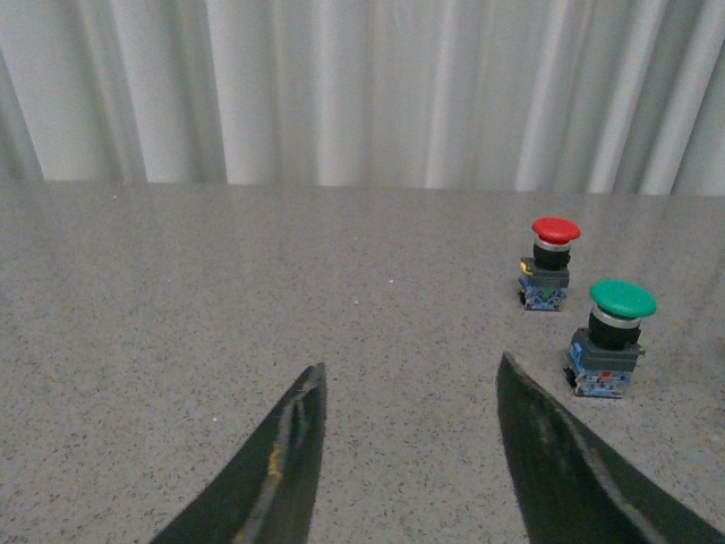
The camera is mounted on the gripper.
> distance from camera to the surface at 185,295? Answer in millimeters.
I'd estimate 415 mm.
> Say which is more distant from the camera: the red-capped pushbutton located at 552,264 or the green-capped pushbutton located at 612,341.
The red-capped pushbutton.
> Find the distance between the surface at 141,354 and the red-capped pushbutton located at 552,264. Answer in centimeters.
Straight line: 33.5 cm.
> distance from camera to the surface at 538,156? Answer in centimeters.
66.7 cm from the camera.
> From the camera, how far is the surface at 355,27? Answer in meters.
Maybe 0.606 m.
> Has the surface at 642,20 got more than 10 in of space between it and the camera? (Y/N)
Y
